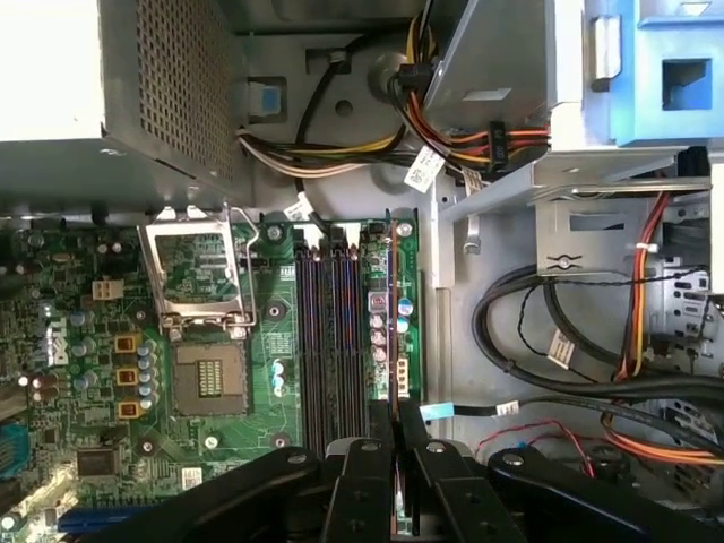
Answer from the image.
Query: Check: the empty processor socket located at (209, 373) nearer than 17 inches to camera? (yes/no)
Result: Yes.
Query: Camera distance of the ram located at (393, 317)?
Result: That's 9.5 inches.
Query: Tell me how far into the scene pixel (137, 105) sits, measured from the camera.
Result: The depth is 4.7 inches.
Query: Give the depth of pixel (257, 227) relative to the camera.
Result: 8.9 inches.
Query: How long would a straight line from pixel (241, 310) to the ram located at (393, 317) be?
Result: The distance is about 3.2 inches.
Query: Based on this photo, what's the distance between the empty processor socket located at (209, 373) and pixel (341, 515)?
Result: Straight line: 7.4 inches.
